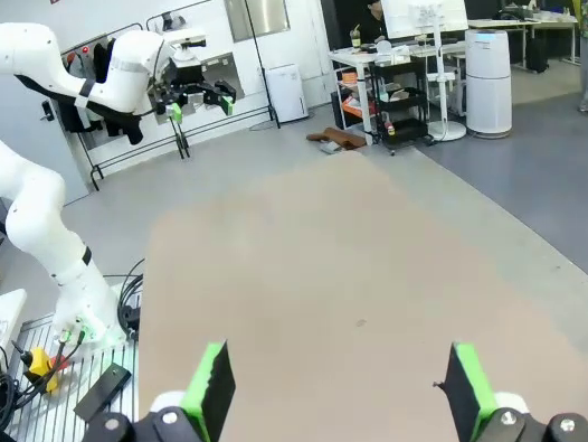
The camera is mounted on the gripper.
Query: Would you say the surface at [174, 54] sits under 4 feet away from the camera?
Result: yes
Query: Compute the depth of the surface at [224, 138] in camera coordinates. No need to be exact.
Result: 14 feet
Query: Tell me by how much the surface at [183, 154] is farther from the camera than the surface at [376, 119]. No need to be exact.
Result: 3 feet
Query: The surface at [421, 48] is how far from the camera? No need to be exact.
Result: 10 feet
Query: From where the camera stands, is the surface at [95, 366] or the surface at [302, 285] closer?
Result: the surface at [302, 285]
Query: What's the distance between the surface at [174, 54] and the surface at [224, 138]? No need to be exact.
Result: 12 feet
